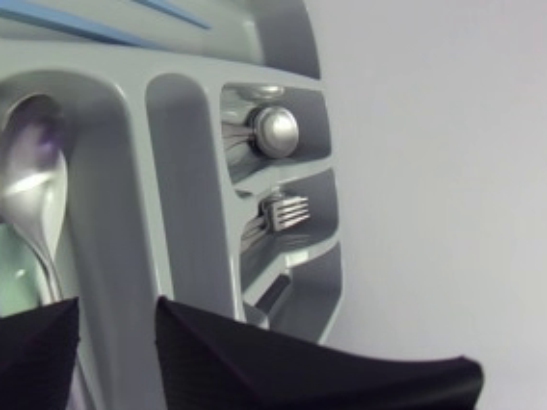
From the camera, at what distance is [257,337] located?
7.2 centimetres

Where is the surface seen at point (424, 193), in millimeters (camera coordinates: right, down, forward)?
(224, -15, 614)

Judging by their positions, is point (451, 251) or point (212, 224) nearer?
point (212, 224)

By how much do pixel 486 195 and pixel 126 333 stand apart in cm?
57.7

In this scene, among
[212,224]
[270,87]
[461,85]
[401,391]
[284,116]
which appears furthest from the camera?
[461,85]

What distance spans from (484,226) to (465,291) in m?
0.101

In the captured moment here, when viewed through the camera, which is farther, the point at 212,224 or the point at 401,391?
the point at 212,224

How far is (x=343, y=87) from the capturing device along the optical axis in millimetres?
611

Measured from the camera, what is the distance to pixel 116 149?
0.132m

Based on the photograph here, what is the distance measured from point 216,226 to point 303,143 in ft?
0.738

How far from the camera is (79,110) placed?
4.97 inches

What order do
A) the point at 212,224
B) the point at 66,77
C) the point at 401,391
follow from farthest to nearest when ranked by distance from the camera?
the point at 212,224
the point at 66,77
the point at 401,391

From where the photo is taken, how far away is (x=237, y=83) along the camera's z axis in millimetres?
207

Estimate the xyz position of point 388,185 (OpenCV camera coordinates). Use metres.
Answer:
(0.170, -0.026, 0.627)

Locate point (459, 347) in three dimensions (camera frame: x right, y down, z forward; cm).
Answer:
(31.8, 22.1, 64.4)

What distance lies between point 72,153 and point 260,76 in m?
0.124

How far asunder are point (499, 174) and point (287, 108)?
37.6 centimetres

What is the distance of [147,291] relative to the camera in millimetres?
142

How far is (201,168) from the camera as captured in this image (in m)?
0.181

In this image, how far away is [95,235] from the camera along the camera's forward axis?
141 mm

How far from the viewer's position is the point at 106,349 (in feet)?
0.493

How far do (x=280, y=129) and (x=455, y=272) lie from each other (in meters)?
0.413
